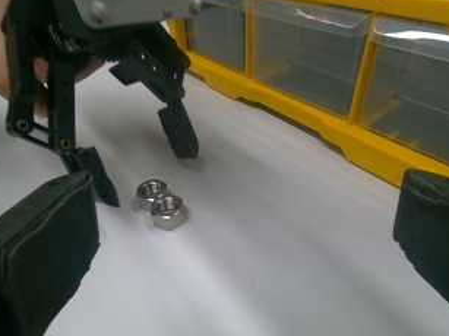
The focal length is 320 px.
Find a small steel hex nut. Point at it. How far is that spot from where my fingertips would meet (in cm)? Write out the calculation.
Where the fingertips would meet: pixel (242, 179), depth ≈ 11.2 cm
Small steel hex nut: pixel (167, 208), depth ≈ 21.3 cm
Forward = object depth - fingertip depth = 21.3 - 11.2 = 10.1 cm
Right of the fingertips ≈ -4.2 cm
Down from the fingertips ≈ 2.5 cm
Straight-line distance = √(forward² + right² + down²) = √(10.1² + (-4.2)² + 2.5²) = 11.2 cm
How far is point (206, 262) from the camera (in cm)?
18.7
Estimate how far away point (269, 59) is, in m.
0.30
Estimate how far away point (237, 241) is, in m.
0.20
